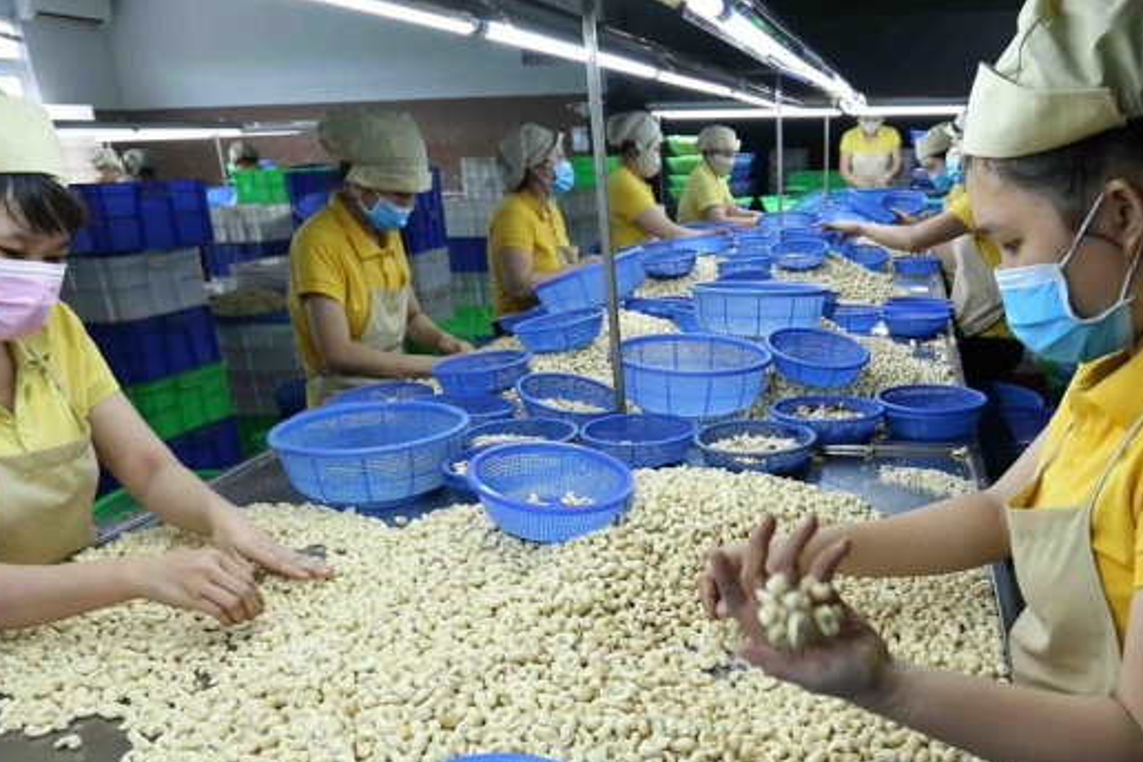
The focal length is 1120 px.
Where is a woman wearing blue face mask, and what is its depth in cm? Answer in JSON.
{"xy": [362, 260], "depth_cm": 265.6}
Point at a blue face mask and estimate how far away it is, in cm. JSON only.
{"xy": [1055, 313], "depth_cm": 94.8}
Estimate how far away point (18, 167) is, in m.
1.239
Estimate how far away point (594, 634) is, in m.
1.170
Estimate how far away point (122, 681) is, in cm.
115.7
